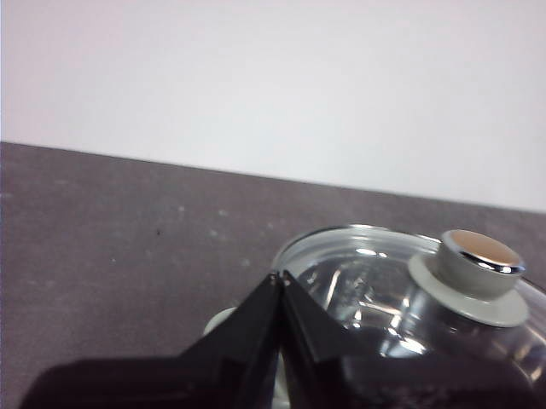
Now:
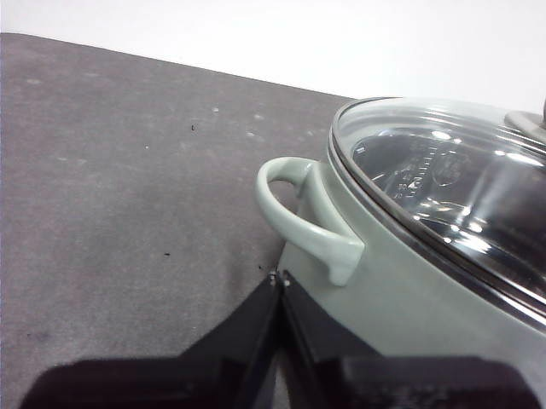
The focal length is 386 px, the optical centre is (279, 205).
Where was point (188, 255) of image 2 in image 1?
hidden
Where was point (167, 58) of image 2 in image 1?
[136, 156]
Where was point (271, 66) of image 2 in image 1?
[234, 159]
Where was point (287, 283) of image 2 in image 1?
on the gripper
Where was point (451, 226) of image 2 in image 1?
[389, 329]
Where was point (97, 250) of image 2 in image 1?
hidden
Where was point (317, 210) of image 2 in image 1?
hidden
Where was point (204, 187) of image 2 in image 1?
[167, 300]
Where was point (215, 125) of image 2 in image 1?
[180, 227]
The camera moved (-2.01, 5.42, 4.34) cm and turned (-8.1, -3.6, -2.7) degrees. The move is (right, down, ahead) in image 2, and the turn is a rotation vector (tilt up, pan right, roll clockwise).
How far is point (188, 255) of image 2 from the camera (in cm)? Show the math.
Same point in image 1: hidden, so can't triangulate
Estimated depth ≈ 30.3 cm
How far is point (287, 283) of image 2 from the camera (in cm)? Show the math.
Same point in image 1: it moves with the camera, so can't triangulate
Estimated depth ≈ 11.7 cm
